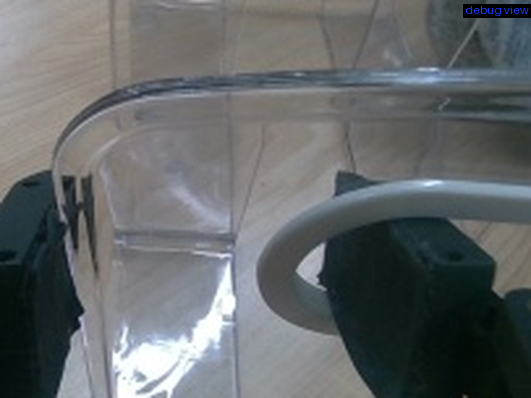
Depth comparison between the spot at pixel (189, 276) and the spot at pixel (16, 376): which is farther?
The spot at pixel (189, 276)

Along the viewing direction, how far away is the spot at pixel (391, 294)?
~0.090 m

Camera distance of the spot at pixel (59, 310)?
~0.085 m

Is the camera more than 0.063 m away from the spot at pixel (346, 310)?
Yes

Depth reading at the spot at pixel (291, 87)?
~0.085 m

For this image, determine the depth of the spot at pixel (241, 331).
~0.206 m

